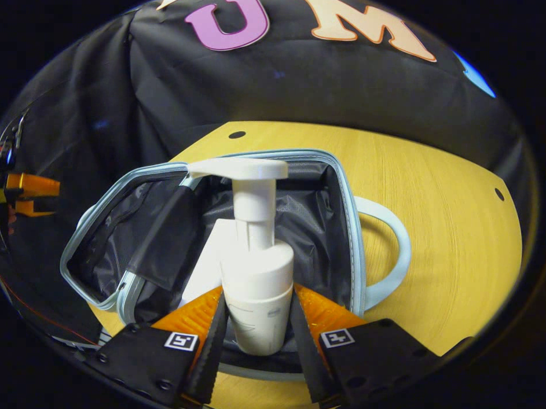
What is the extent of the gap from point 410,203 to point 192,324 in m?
0.383

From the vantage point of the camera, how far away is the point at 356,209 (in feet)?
0.633

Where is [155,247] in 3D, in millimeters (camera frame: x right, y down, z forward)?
(-141, 59, 185)

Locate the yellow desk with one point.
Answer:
(437,186)

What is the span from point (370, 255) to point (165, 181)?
15.51 inches

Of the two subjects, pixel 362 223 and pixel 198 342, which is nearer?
pixel 198 342

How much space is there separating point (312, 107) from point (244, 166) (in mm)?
546

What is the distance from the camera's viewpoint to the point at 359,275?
13.7 centimetres

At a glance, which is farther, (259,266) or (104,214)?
(104,214)

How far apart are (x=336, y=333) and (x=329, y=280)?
0.465 ft

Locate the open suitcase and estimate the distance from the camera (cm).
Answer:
(344, 227), 18.8 cm

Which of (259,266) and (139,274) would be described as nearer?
(259,266)

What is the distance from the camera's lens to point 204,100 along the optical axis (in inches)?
23.12

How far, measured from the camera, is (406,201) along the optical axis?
0.953 ft

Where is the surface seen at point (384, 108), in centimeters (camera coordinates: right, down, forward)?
(32.9, -31.6, 39.3)

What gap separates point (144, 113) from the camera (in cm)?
62.9

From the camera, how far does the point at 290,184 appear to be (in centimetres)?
30.4

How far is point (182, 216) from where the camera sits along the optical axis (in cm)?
24.2

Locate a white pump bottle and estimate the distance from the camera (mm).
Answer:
(257,273), 89 mm

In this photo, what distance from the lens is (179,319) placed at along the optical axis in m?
0.077
